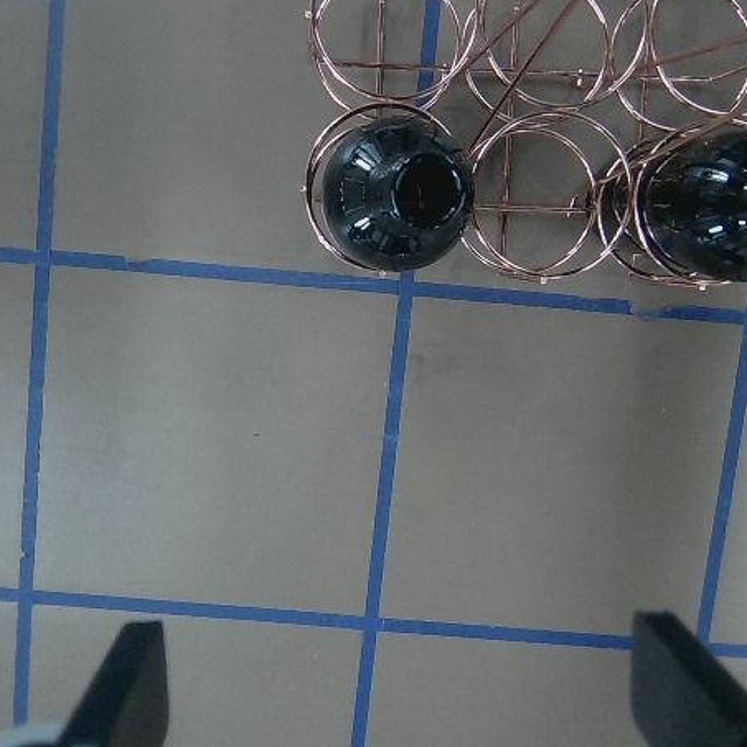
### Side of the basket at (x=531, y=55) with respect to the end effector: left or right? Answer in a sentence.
The basket at (x=531, y=55) lies to the gripper's right.

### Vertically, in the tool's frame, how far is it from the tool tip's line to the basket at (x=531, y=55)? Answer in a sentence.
In the end effector frame, the vertical misalignment between the approach axis and the basket at (x=531, y=55) is 8.6 inches up.

